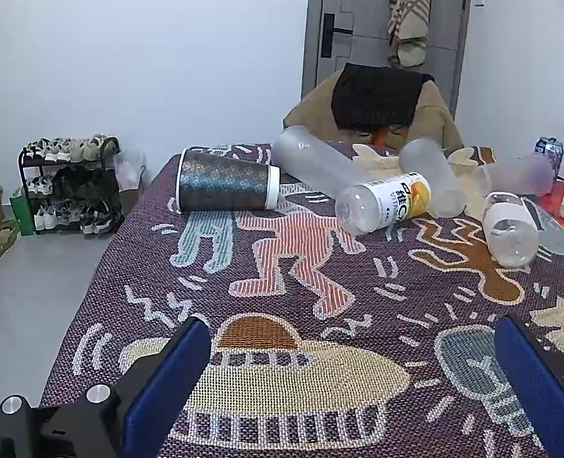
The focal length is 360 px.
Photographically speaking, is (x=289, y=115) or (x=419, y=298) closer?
(x=419, y=298)

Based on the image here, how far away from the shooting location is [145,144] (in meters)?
1.85

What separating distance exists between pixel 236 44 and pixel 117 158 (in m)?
0.88

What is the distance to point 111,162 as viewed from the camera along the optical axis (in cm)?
179.3

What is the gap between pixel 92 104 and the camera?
1.71m

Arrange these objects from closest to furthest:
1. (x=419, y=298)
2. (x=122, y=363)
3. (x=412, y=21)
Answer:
(x=122, y=363), (x=419, y=298), (x=412, y=21)

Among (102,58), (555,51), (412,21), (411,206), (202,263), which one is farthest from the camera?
(102,58)

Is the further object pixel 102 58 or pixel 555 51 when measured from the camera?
pixel 102 58

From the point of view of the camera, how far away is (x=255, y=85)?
1.74 m

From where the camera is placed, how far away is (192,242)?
0.43m

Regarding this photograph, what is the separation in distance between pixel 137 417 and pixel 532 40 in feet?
5.48

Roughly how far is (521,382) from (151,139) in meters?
2.01

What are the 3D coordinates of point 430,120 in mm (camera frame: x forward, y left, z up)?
(967, -434, 328)

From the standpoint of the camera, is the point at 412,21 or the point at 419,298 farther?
the point at 412,21

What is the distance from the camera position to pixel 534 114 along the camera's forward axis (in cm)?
113.4

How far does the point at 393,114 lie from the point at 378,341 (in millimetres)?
931

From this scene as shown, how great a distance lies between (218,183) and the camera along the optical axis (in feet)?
1.52

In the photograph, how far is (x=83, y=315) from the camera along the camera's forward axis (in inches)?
11.46

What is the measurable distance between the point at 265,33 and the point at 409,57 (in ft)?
2.42

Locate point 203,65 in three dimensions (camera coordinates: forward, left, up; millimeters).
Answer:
(1672, 434, 821)

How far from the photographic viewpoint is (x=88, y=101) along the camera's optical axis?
5.562 feet

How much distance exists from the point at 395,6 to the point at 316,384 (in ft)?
6.01

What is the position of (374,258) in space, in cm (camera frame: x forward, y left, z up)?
(40.7, -10.7, -3.4)
